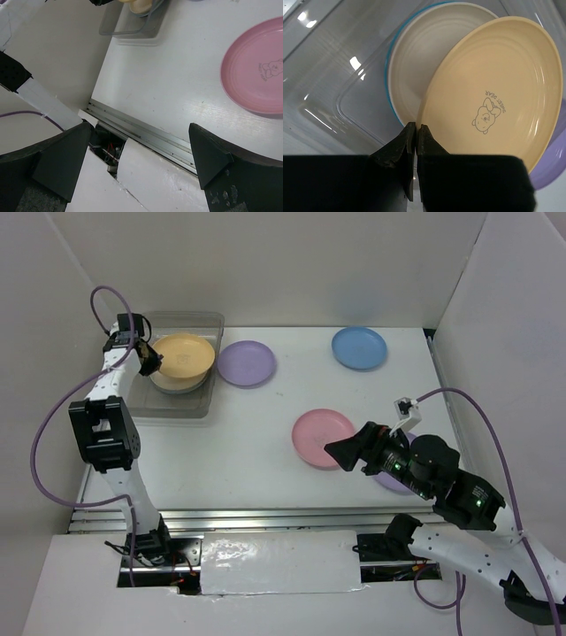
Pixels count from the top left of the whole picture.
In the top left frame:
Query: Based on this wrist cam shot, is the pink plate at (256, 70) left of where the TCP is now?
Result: nope
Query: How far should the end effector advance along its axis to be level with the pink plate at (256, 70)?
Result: 20.9 cm
